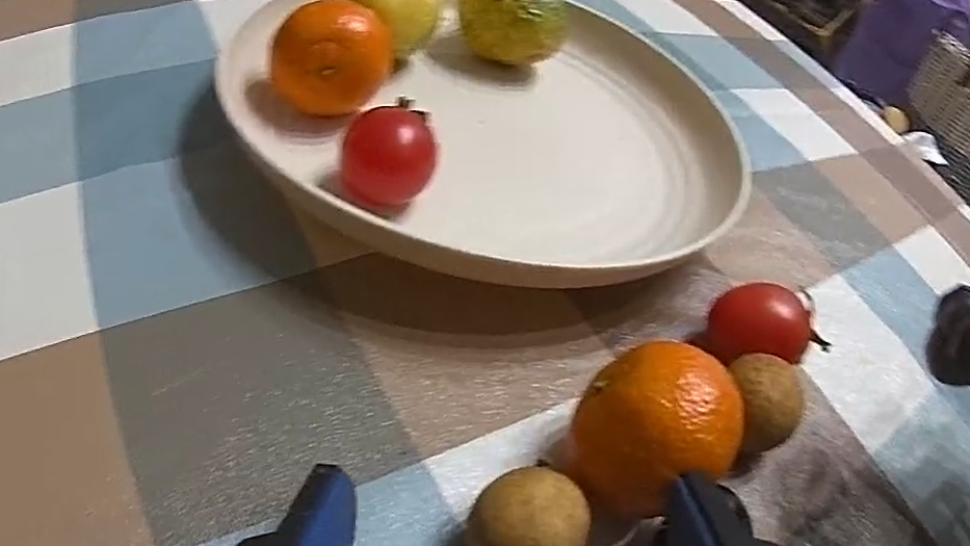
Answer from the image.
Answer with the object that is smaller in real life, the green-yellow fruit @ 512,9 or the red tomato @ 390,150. red tomato
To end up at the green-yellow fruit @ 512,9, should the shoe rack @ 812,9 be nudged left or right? left
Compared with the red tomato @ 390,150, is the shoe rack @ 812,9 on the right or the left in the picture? right
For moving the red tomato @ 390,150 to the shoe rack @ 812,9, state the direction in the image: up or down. up
